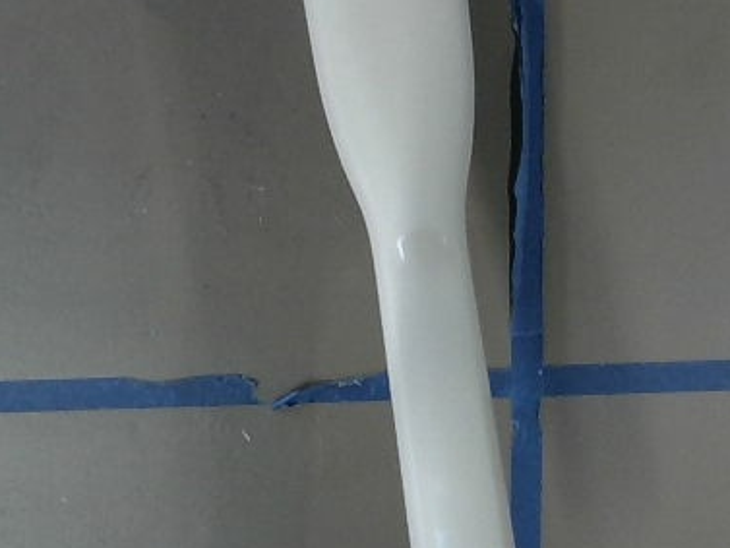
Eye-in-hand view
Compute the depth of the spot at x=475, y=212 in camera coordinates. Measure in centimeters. around 26.7 centimeters
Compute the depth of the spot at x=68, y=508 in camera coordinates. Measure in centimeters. around 28.3 centimeters
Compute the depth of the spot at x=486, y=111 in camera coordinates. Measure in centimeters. around 26.2 centimeters
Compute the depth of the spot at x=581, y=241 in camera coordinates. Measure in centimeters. around 27.0 centimeters
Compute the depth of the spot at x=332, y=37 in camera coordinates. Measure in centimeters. around 20.7 centimeters
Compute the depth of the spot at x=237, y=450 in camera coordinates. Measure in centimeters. around 28.1 centimeters
